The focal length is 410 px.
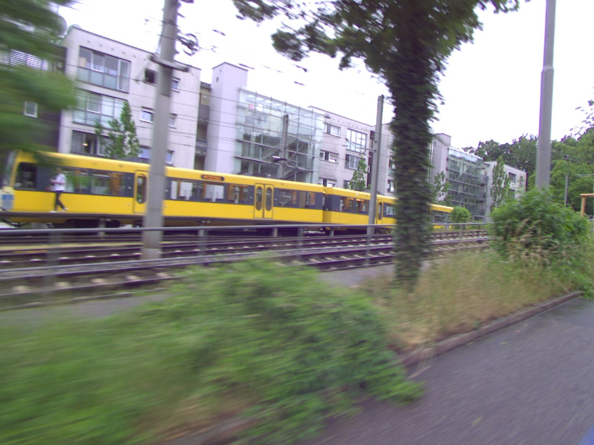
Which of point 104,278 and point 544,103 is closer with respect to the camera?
point 104,278

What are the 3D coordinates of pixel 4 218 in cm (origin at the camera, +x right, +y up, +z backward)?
(-1265, 19, -1747)

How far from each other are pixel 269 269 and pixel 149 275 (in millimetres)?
2613

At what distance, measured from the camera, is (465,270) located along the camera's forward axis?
6.62 meters

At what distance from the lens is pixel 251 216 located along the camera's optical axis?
80.6 ft

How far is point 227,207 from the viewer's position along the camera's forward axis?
76.8 feet

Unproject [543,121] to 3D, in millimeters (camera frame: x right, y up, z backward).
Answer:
(5472, 2178, -9151)

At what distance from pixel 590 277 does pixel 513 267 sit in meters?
2.57

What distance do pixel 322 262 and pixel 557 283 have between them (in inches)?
196

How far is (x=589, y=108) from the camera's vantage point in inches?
492

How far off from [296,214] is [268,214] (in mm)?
2395

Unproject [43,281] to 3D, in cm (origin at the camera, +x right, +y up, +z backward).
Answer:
(-477, -106, -764)

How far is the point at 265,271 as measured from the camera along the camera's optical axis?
30.2ft

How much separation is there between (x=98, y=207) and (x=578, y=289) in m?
18.4

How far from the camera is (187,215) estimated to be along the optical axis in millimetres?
21147

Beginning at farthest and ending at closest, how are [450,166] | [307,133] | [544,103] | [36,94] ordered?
[450,166] → [307,133] → [544,103] → [36,94]

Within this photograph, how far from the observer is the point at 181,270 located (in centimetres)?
943

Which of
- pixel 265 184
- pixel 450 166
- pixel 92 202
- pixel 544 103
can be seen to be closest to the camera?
pixel 544 103

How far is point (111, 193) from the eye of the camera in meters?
21.2

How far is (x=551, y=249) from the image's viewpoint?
8008mm

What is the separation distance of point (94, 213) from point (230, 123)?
1748 centimetres

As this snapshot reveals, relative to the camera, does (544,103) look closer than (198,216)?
Yes

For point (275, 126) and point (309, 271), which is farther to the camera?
point (275, 126)
